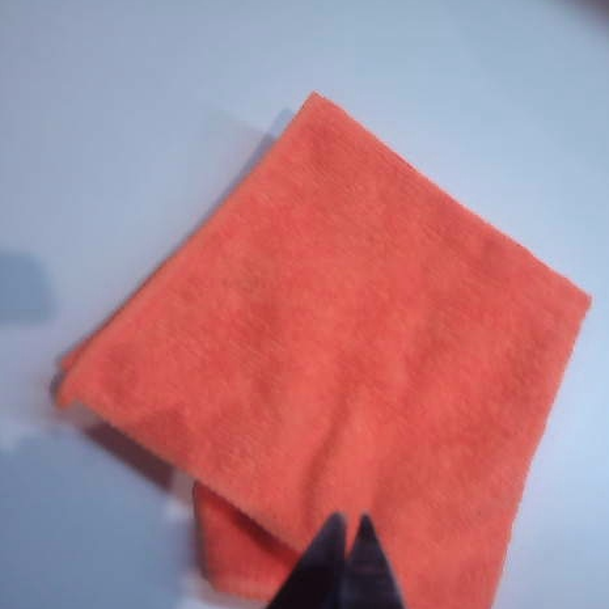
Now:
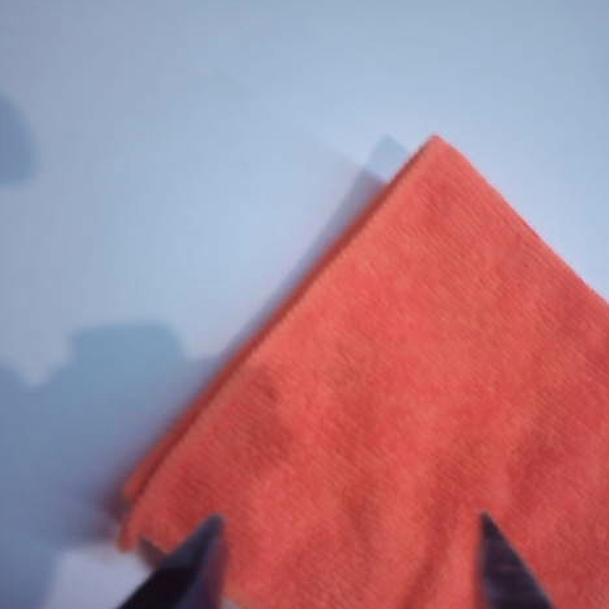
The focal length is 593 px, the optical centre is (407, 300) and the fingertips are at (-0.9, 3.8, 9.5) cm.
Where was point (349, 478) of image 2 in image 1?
[258, 363]
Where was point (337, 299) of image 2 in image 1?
[241, 225]
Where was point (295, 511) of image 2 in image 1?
[211, 388]
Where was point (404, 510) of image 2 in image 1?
[309, 388]
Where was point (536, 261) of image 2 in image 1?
[413, 188]
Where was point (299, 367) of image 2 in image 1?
[209, 277]
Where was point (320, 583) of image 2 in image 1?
[234, 442]
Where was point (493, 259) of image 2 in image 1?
[375, 189]
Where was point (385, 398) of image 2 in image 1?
[288, 301]
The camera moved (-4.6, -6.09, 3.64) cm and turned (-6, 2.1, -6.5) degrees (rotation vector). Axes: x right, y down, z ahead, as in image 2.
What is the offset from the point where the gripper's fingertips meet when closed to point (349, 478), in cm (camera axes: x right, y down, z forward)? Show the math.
Match in image 1: (258, 363)
Lens distortion: small
Without the rotation = (258, 363) rotated by (6, -2.1, 6.5) degrees = (233, 283)
Disparity in y = 283 - 478 = -195 px
Pixels from centre = 283 - 300 = -17 px
Depth = (focal length * move down - pixels from centre * move ahead) / disparity = (593 * (-6.09) - (-17) * 3.64) / (-195) = (-3611.37 - (-61.88)) / (-195) = -3549.49 / (-195) = 18.2 cm
Right of the camera = (x - centre x) * depth / focal length = (349 - 407) * 18.2 / 593 = -1.8 cm
Down from the camera = (y - centre y) * depth / focal length = (478 - 300) * 18.2 / 593 = 5.5 cm
Offset = (right, down, depth) - fingertips = (-1.8, 5.5, 18.2) - (-0.9, 3.8, 9.5) = (-0.9, 1.7, 8.7) cm
Between the fingers? no
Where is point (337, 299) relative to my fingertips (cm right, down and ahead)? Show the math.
Match in image 1: (241, 225)
Lens distortion: small
Without the rotation = (241, 225) rotated by (6, -2.1, 6.5) degrees = (227, 139)
Disparity in y = 139 - 299 = -160 px
Pixels from centre = 139 - 300 = -161 px
Depth = (focal length * move down - pixels from centre * move ahead) / disparity = (593 * (-6.09) - (-161) * 3.64) / (-160) = (-3611.37 - (-586.04)) / (-160) = -3025.33 / (-160) = 18.9 cm
Right of the camera = (x - centre x) * depth / focal length = (337 - 407) * 18.9 / 593 = -2.2 cm
Down from the camera = (y - centre y) * depth / focal length = (299 - 300) * 18.9 / 593 = 0.0 cm
Offset = (right, down, depth) - fingertips = (-2.2, 0.0, 18.9) - (-0.9, 3.8, 9.5) = (-1.3, -3.8, 9.4) cm
Between the fingers? no
